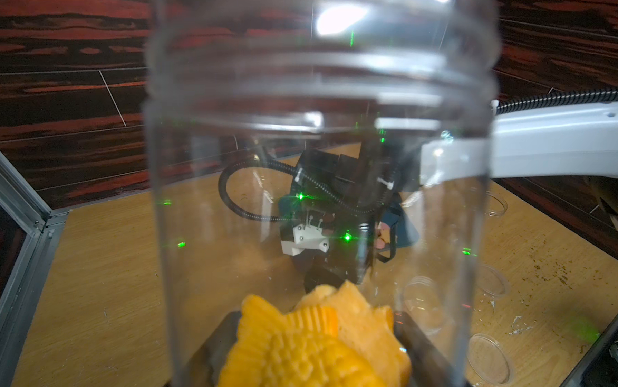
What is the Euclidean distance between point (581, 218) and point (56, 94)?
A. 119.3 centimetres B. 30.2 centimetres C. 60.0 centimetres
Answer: A
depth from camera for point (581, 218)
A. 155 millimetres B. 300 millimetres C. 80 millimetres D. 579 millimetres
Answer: D
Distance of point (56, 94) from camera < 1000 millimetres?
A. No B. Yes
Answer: B
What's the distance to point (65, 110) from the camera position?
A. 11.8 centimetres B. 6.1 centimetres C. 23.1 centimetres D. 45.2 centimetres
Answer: D
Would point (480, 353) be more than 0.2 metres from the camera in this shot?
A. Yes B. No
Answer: A
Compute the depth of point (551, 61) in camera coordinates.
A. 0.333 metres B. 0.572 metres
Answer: B
